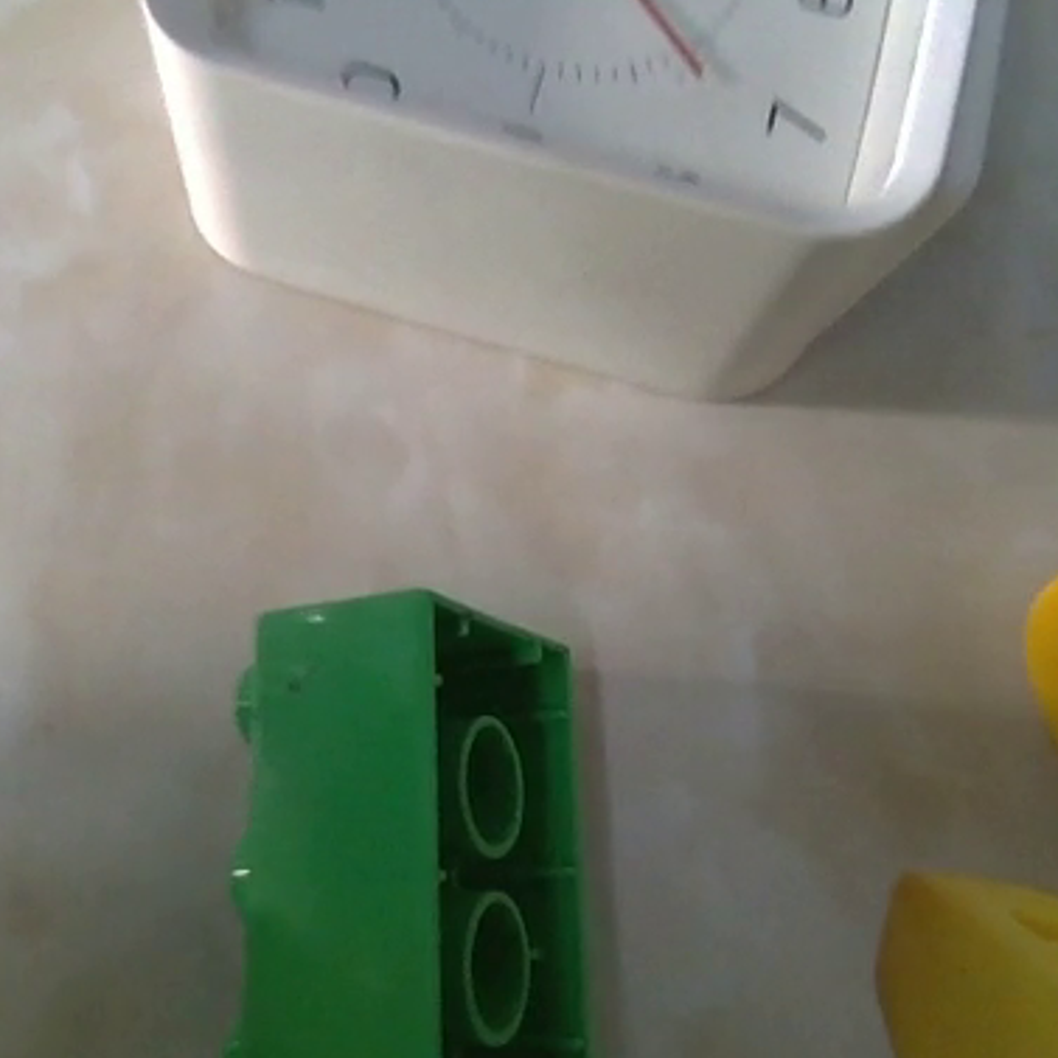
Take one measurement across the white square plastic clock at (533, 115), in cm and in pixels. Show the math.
Actual size ≈ 8.5 cm
Edge pixels: (169, 115), (989, 115)
Apparent size = 989 - 169 = 820 px
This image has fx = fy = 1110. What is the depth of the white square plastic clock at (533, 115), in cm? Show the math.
Distance from the camera = focal length × actual size / apparent size = 1110 × 8.5 / 820 = 11.5 cm
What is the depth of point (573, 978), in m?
0.104
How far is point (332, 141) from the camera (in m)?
0.111
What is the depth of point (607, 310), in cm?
12.6
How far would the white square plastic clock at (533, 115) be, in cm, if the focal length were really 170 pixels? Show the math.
Distance from the camera = focal length × actual size / apparent size = 170 × 8.5 / 820 = 1.8 cm
